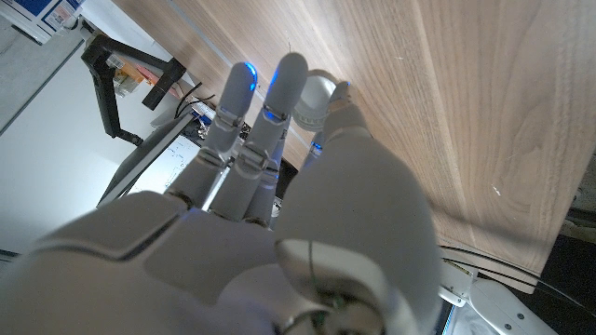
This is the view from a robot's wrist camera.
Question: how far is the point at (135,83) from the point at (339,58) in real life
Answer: Approximately 1602mm.

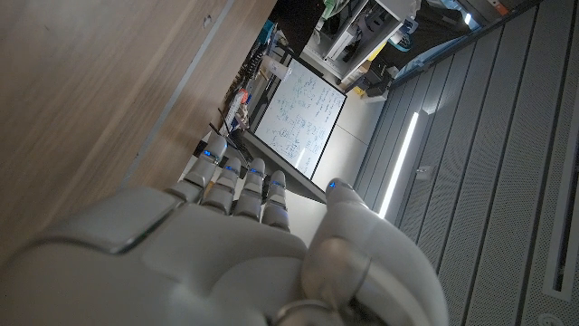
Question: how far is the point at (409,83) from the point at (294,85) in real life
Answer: Approximately 1551mm.

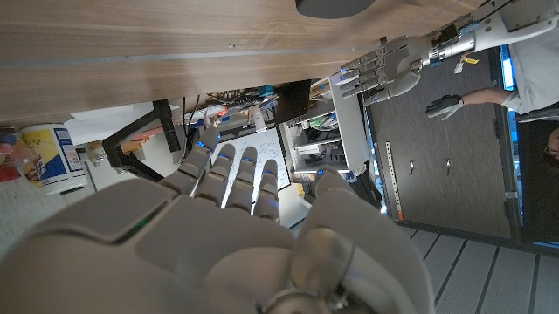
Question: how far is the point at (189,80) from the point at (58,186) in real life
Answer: Approximately 590mm.

